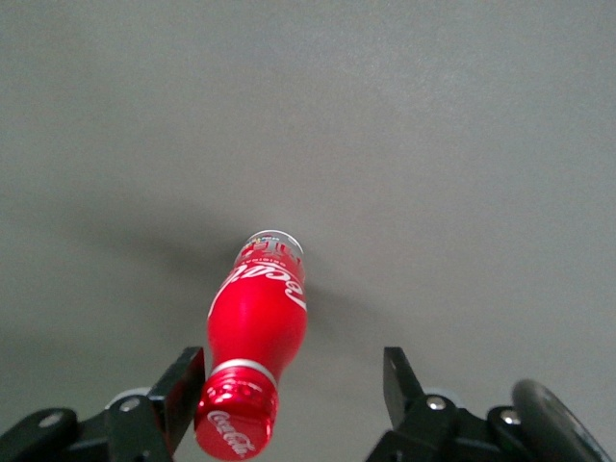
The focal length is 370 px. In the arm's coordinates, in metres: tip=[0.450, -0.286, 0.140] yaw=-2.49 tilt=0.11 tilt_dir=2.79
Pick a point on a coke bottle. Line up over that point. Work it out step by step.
Coke bottle: at (257, 320)
Going straight down, the gripper lands at: (289, 358)
Error right in the picture ≈ -0.012 m
Error up in the picture ≈ 0.018 m
Picture right, in the arm's axes = (cos(yaw), sin(yaw)) = (cos(-2.49), sin(-2.49)) = (-0.795, -0.606)
Picture up, in the arm's axes = (-sin(yaw), cos(yaw)) = (0.606, -0.795)
Move = error right * picture right + error up * picture up = -0.012 * (-0.795, -0.606) + 0.018 * (0.606, -0.795) = (0.020, -0.007) m
Target = tip + move = (0.450, -0.286) + (0.020, -0.007) = (0.470, -0.293) m
Length of the move = sqrt(0.020^2 + (-0.007)^2) = 0.021 m
Lined up to begin with (within 0.02 m)? 0.021 >= 0.02, so no
